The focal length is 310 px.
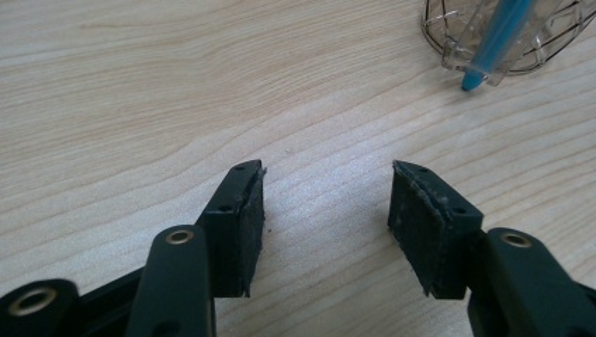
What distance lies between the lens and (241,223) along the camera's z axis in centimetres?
7.0

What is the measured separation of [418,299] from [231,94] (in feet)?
0.360

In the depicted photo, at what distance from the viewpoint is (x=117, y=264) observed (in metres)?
0.100

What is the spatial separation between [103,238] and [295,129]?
0.081 metres

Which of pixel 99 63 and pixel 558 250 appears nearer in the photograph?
pixel 558 250

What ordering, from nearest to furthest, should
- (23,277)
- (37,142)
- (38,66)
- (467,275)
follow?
(467,275), (23,277), (37,142), (38,66)

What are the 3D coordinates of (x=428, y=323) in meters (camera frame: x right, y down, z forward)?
(0.040, 0.048, 0.093)

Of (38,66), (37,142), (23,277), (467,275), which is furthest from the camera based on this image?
(38,66)

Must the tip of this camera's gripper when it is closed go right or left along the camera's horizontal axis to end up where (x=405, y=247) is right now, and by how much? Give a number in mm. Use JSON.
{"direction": "right", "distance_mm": 22}

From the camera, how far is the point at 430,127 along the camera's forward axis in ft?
0.432

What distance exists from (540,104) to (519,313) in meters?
0.130

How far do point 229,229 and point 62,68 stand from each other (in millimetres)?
137

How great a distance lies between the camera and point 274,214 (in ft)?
0.360

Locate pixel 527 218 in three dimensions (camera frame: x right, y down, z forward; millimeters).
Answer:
(85, 18, 112)

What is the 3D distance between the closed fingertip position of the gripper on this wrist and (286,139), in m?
0.025

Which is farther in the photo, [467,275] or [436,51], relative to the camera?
[436,51]

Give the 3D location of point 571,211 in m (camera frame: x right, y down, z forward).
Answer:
(0.102, 0.016, 0.113)

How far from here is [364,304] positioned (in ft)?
0.314

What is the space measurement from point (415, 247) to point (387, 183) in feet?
0.133

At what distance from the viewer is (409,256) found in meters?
0.084

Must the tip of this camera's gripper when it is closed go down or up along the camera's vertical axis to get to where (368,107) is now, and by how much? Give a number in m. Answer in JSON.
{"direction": "up", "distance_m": 0.029}

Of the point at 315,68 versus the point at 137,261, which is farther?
the point at 315,68

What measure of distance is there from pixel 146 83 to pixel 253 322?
0.114m

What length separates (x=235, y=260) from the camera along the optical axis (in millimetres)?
71

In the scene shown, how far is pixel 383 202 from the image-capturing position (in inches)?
4.46

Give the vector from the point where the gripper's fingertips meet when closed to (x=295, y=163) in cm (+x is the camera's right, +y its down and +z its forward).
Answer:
(-1.1, -0.4, 0.9)

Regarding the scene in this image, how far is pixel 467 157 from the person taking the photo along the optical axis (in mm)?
124
